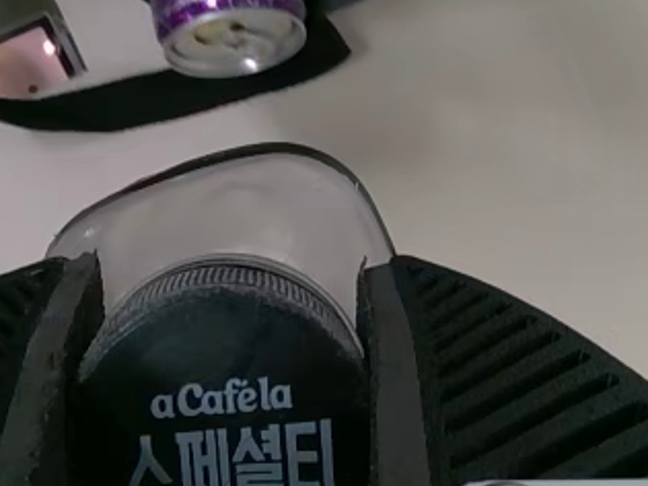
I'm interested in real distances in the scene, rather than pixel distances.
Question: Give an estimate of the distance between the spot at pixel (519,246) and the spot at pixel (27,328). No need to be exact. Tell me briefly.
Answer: ~295 millimetres

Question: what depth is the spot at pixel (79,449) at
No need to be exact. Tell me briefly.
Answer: It's roughly 99 millimetres from the lens.

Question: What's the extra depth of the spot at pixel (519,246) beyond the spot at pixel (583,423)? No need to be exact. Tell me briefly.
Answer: 285 millimetres more distance.

